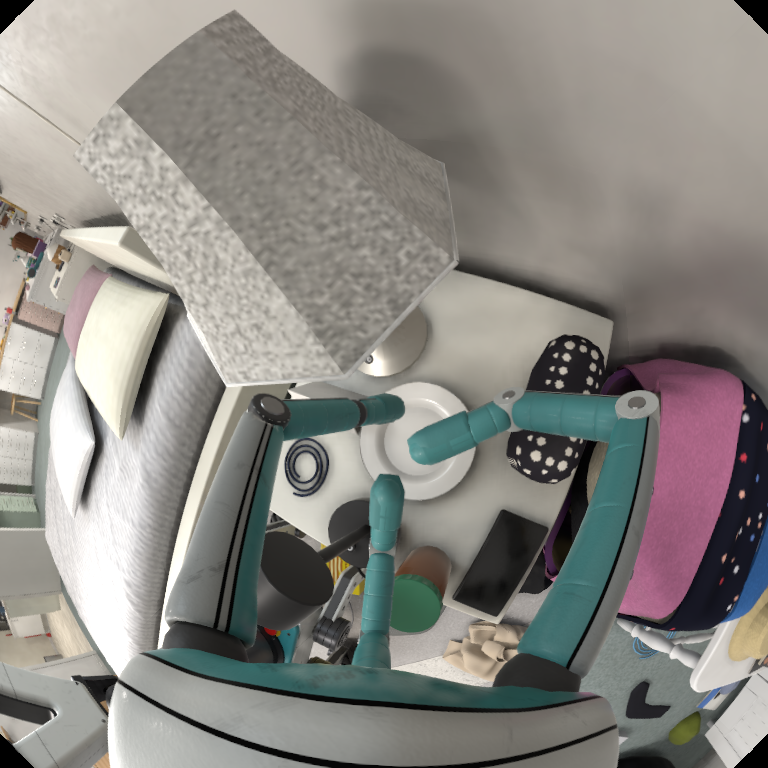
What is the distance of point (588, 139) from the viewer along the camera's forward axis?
157 millimetres

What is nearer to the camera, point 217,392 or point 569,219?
point 569,219

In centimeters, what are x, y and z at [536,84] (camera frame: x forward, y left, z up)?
(13.3, -11.2, 21.9)

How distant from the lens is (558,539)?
22.87 inches

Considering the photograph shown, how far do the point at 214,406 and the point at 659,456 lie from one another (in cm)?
98.0

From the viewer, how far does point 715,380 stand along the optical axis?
0.211 m

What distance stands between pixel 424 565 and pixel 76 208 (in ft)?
5.617

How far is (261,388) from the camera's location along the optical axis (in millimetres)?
859

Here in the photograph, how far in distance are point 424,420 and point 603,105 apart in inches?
15.23

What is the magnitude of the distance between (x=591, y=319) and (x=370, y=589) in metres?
0.416

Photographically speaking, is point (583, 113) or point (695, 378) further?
point (695, 378)

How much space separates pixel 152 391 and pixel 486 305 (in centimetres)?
88.9

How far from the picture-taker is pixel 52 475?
3.370ft

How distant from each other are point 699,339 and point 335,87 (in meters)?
0.554

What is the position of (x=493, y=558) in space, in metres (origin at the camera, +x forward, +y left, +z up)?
(0.330, -0.136, -0.216)

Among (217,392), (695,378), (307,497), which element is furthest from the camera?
(217,392)

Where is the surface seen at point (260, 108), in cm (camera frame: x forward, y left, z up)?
(8.7, 5.1, 11.5)

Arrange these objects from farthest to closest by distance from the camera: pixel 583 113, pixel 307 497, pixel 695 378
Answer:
pixel 307 497, pixel 695 378, pixel 583 113

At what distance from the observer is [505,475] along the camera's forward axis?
14.06 inches

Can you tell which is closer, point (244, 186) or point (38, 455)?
point (244, 186)

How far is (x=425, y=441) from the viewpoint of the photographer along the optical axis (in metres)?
0.116

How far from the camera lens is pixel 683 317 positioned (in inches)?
10.83

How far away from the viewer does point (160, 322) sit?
70.8 centimetres
